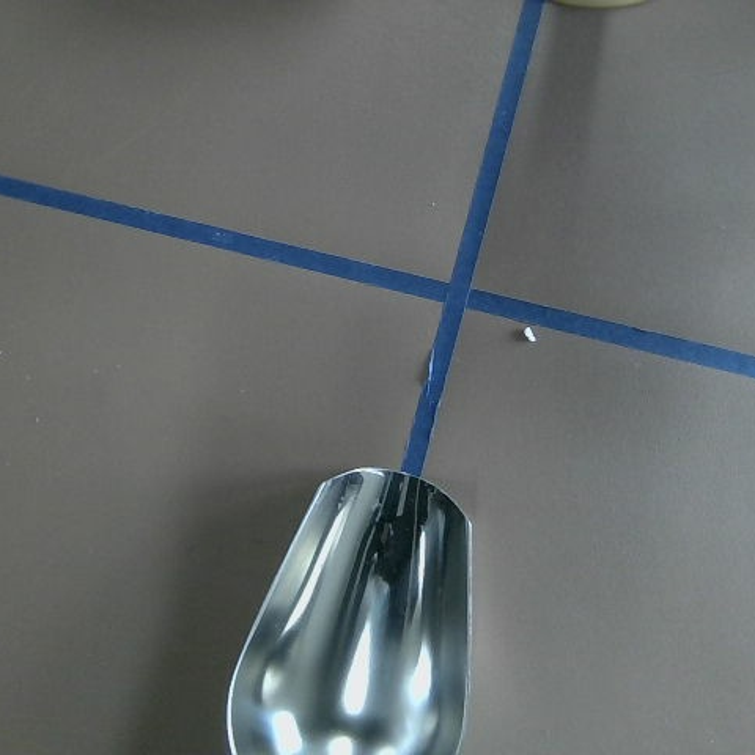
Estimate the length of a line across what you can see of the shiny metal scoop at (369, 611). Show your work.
True span ≈ 9.2 cm
Opposite edges: (260, 611), (469, 611)
Apparent span = 469 - 260 = 209 px
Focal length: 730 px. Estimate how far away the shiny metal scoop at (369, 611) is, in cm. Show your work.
Distance from the camera = focal length * true span / apparent span = 730 * 9.2 / 209 = 32.1 cm
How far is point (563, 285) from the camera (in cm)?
35.0
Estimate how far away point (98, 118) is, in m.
0.37
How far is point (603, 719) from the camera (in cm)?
32.8
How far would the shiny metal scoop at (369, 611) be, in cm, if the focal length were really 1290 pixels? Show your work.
Distance from the camera = focal length * true span / apparent span = 1290 * 9.2 / 209 = 56.8 cm
